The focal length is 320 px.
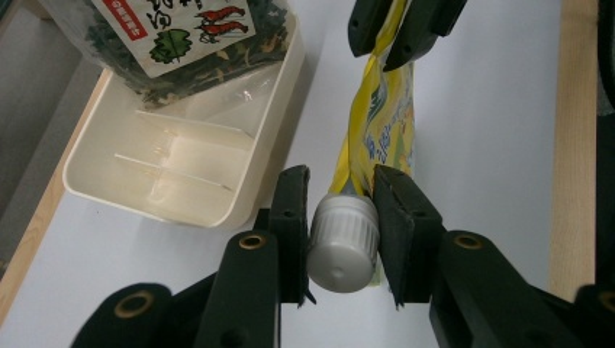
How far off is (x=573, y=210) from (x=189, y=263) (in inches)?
13.01

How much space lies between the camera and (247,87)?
34.7cm

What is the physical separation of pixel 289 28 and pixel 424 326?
28.3 cm

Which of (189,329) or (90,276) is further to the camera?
(90,276)

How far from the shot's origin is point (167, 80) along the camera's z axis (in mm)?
276

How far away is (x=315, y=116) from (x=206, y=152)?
12.1 centimetres

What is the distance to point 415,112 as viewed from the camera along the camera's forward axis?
11.48 inches

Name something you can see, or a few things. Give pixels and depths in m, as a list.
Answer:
- cap (343, 242): 0.081 m

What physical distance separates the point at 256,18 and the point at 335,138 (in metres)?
0.128

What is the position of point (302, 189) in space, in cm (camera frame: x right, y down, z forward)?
(-0.1, 0.5, 9.0)

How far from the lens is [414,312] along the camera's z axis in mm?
241

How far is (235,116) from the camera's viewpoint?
341 millimetres

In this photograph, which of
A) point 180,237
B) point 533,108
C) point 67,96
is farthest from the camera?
point 67,96

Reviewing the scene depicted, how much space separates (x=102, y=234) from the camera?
34.3cm

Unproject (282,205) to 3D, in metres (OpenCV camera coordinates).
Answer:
(-0.006, 0.008, 0.082)

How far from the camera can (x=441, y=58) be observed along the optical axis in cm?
30.2

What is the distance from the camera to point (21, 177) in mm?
1287

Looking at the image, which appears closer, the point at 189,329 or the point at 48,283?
the point at 189,329
